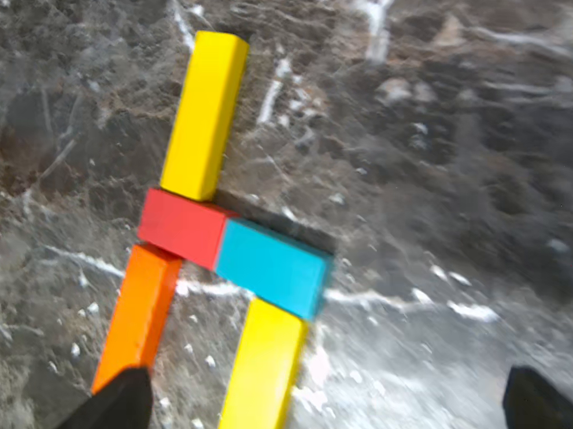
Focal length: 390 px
Which way is the short yellow block near (204, 116) from the gripper, left or right? Reply in plain English.
=> With the gripper as reference, the short yellow block near (204, 116) sits to the left.
Quick one: is the orange block near (139, 316) leftward of the tool tip? Return a boolean.
=> true
How far should the end effector advance along its axis to be level with the red block near (181, 225)? Reply in plain English.
=> Looking down the gripper's axis, the fingertips are behind the red block near (181, 225) by 12.0 centimeters.
Find the left/right offset of the red block near (181, 225) relative to the tips of the gripper. Reply in plain English.
=> The TCP must translate sideways to align with the red block near (181, 225), by 8.2 centimeters left.
Quick check: fingertips to the orange block near (139, 316), along the approach axis, how far? Reply in plain English.
=> To be level with the orange block near (139, 316), the gripper must still advance 10.2 centimeters.
